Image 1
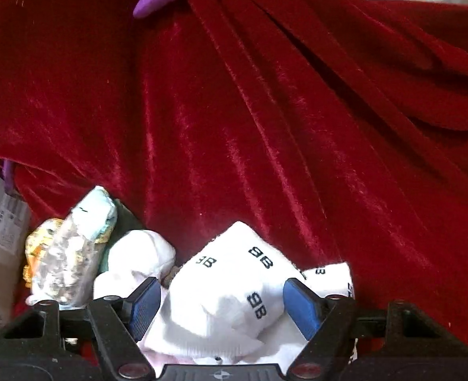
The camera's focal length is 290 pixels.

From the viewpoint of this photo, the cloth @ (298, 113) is 7.1 in away.
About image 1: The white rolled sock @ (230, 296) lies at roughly 4.7 in from the camera.
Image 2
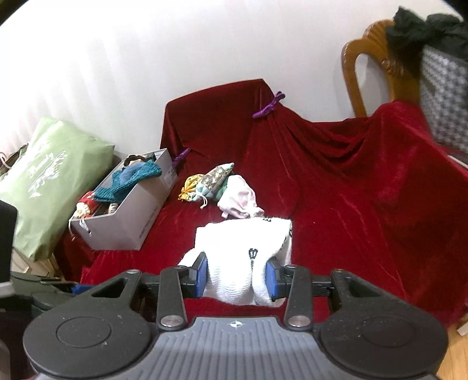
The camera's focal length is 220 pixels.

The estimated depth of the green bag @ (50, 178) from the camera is 17.8 in.
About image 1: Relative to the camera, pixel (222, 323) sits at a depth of 4.6 in.
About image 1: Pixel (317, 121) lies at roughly 7.1 in from the camera.
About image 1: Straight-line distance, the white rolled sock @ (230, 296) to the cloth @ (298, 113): 4.7 in.
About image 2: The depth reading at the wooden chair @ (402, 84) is 14.2 in.
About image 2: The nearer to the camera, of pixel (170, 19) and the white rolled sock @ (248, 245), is the white rolled sock @ (248, 245).
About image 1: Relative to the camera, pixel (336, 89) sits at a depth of 7.1 in.
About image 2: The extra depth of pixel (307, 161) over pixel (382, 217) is 5.1 in.
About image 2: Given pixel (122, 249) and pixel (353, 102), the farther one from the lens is pixel (122, 249).
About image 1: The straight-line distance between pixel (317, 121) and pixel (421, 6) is 4.7 in.
